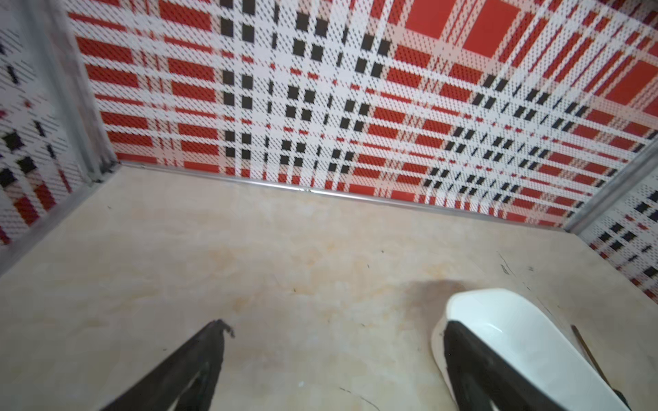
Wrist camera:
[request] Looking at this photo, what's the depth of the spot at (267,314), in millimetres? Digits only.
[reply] 285
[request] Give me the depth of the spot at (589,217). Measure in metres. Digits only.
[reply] 0.647
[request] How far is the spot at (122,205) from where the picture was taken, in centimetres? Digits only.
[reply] 35.8
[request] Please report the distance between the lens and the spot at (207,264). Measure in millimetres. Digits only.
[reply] 317
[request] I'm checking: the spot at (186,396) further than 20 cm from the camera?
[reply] nope
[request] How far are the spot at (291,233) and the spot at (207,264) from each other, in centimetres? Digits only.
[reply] 13.4
